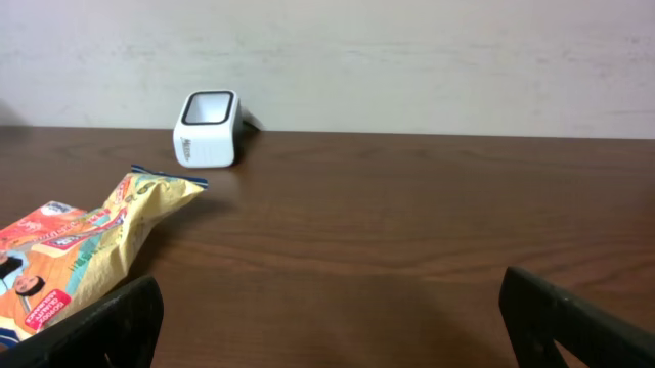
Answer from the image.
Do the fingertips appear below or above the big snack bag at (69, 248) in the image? below
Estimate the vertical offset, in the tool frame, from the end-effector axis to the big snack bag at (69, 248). down 9.5cm
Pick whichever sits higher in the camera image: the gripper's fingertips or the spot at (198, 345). the gripper's fingertips
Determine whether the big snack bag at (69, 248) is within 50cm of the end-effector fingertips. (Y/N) Y
